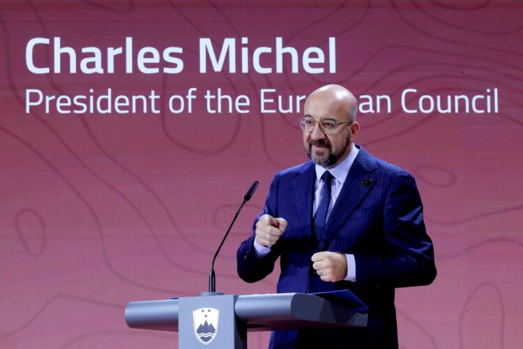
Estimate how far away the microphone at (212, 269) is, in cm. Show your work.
Opposite edges: (255, 180), (210, 292)
Physical size parallel to the image plane ≈ 33.3 cm
Size in pixels = √((255 - 210)² + (292 - 180)²) = 121 px
Focal length ≈ 1560 px
Depth = focal length · physical size / size in pixels = 1560 · 33.3 / 121 = 429.3 cm
